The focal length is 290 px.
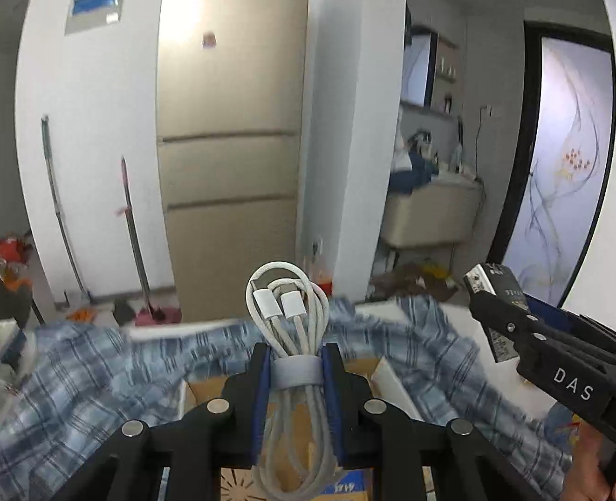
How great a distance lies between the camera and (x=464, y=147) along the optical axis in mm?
1834

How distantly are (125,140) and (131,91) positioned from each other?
257 millimetres

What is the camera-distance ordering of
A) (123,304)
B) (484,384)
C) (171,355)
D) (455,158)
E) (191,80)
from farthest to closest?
(455,158) → (123,304) → (191,80) → (171,355) → (484,384)

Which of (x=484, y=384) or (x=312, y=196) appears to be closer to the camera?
(x=484, y=384)

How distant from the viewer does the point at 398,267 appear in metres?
2.149

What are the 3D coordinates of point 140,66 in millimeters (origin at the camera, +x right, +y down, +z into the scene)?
(-792, -929, 1004)

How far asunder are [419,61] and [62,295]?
284.2cm

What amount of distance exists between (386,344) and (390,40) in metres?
1.272

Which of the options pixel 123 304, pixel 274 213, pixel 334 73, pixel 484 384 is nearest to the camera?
pixel 484 384

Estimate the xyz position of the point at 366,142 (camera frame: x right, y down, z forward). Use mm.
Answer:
(259, -484, 1199)

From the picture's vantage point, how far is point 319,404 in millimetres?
100

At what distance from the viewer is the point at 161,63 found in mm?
702

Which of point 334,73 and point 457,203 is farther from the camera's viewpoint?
point 457,203

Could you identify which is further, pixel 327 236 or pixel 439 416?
pixel 327 236

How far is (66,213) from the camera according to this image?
1.141 m

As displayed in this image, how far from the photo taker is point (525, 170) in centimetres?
142.4

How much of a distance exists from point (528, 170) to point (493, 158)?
28.8cm

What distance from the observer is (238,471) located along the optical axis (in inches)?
7.92

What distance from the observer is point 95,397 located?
240 mm

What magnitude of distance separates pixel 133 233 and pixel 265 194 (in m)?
0.604

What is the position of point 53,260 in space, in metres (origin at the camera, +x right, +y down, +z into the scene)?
(-1.491, 0.014, 1.191)

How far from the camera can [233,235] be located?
108.4 cm

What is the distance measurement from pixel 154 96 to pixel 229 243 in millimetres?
863
